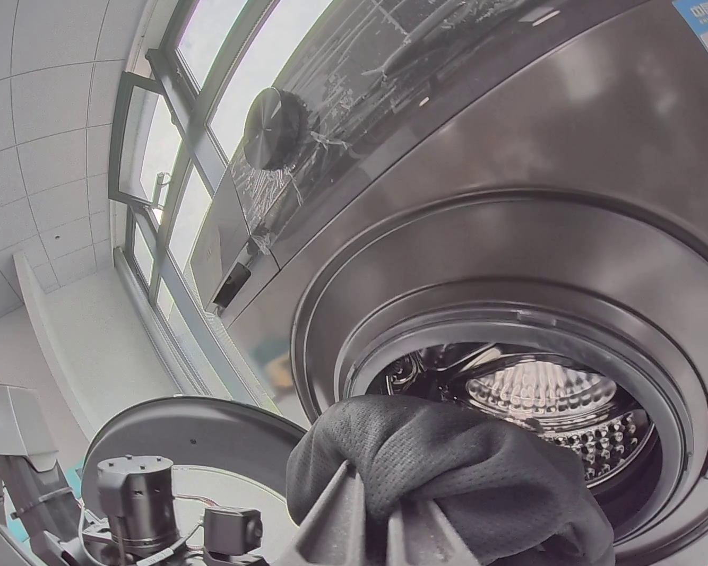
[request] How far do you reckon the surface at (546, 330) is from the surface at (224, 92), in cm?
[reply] 182.3 cm
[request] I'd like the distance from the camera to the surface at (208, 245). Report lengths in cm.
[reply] 32.1 cm
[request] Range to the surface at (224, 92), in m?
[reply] 1.320 m
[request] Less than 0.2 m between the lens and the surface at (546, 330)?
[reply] Yes
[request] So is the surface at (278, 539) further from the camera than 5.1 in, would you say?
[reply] Yes
